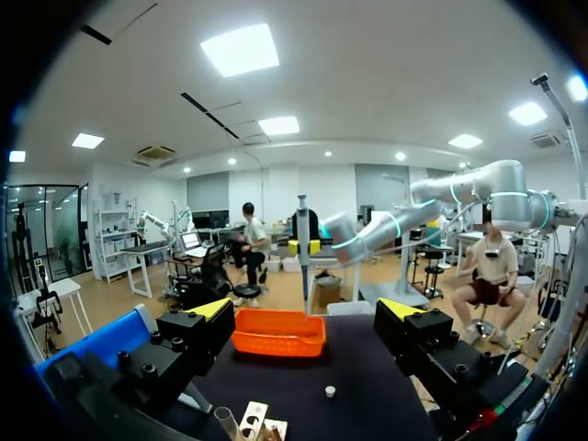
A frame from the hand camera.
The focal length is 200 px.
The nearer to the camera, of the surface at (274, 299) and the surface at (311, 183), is the surface at (274, 299).
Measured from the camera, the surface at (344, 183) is 17.3 ft away.
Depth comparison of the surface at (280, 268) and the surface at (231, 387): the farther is the surface at (280, 268).
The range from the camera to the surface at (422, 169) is 16.7 ft.
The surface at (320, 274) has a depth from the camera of 9.1 ft.
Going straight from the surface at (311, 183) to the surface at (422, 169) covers 11.6 ft.
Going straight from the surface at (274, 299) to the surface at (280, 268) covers 4.2 ft.
